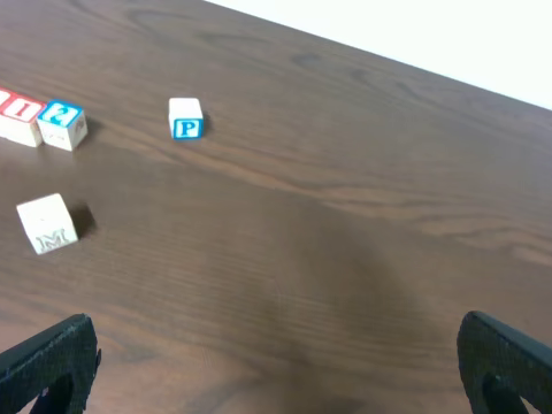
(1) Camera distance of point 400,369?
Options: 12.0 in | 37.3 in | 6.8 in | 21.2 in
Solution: 12.0 in
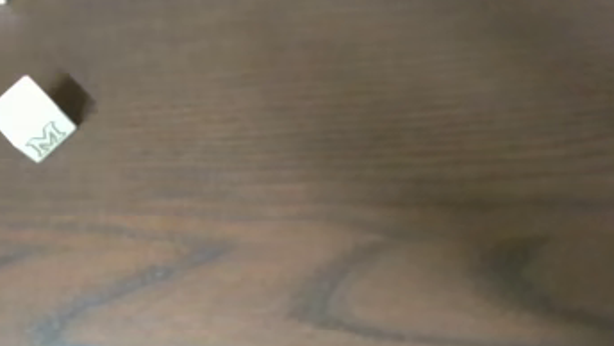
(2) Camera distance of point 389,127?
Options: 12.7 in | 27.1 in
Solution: 12.7 in
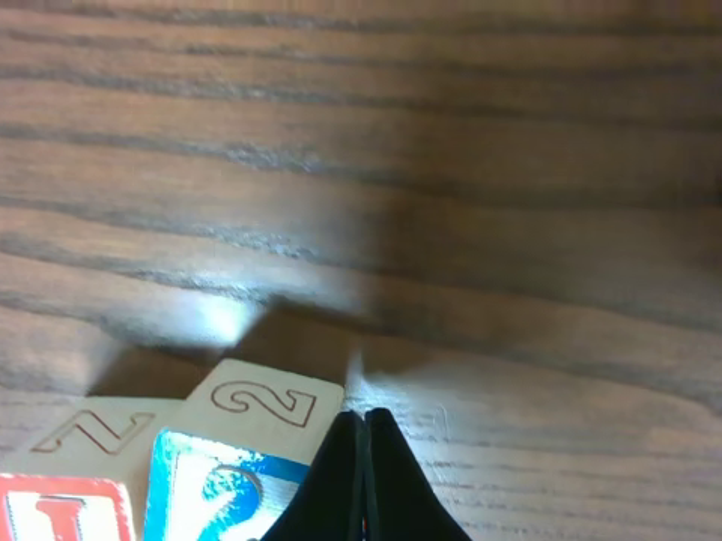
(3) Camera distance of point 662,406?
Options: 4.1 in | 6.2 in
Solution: 4.1 in
